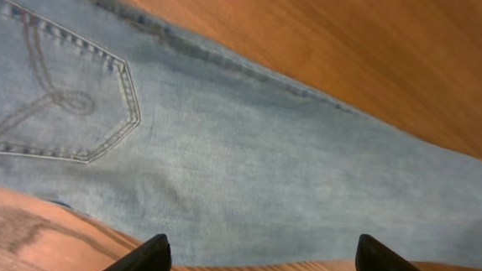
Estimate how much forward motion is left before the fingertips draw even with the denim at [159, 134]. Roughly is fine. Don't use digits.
Twenty centimetres.
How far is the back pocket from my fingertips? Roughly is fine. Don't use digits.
Twenty-eight centimetres.
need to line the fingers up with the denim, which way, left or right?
Left.
